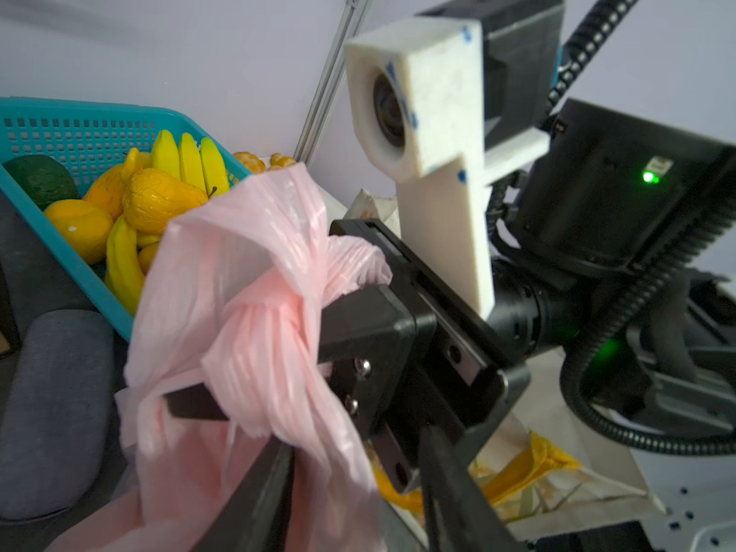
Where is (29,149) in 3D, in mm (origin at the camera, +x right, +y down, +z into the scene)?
(-403, -141, 342)

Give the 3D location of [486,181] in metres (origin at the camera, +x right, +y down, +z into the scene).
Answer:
(0.032, -0.024, 0.087)

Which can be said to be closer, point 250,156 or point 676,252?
point 676,252

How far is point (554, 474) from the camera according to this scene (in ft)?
0.775

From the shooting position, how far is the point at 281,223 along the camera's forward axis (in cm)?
7.6

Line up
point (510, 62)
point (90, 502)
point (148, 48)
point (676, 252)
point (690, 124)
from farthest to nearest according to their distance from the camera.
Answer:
point (690, 124)
point (148, 48)
point (90, 502)
point (676, 252)
point (510, 62)

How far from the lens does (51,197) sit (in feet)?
1.073

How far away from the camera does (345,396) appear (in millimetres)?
117

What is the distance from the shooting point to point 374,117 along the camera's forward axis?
0.087 meters

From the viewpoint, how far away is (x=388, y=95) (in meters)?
0.078

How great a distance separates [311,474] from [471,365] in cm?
5.8

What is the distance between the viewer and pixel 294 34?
0.573 meters

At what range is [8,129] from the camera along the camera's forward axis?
320mm

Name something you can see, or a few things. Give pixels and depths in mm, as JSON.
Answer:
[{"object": "knot", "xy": [266, 315], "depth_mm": 75}]

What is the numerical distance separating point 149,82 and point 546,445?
24.63 inches

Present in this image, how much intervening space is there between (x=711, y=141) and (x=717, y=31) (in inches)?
20.34

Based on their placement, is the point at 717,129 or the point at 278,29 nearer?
the point at 717,129

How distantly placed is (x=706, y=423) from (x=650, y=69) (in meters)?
0.528
